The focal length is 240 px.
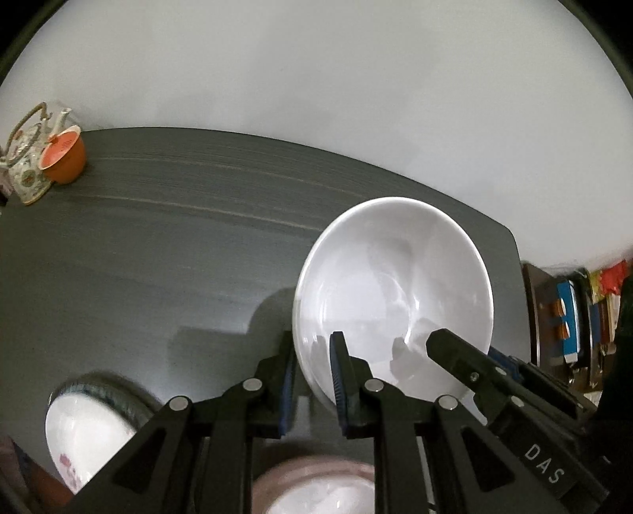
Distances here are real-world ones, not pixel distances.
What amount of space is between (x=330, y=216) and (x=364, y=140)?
0.444ft

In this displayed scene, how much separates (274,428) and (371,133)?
0.345 meters

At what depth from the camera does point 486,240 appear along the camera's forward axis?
0.364 meters

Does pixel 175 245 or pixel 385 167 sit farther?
pixel 385 167

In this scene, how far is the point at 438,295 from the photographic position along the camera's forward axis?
129 mm

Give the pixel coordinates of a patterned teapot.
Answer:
[28,162]

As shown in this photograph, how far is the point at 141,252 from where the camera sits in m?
0.208

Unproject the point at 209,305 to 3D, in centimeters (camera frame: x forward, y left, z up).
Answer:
(21.4, 9.8, -3.1)

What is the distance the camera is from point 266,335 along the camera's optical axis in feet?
0.721

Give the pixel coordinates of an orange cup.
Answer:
[65, 154]

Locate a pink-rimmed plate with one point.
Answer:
(316, 490)

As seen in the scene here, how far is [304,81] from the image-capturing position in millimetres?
226

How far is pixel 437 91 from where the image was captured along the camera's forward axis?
210mm

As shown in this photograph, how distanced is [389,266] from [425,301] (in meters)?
0.031

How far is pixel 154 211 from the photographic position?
0.738ft

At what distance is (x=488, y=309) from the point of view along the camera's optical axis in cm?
10.4

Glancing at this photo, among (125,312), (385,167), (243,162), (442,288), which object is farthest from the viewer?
(385,167)

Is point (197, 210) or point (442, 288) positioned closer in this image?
point (442, 288)

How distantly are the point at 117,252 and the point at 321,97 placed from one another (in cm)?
30.1

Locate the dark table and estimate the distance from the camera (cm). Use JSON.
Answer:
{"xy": [158, 245], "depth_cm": 21.6}

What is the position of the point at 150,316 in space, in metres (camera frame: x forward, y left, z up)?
(0.193, 0.157, -0.043)

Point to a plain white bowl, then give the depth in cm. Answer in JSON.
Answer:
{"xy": [391, 292], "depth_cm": 14.0}
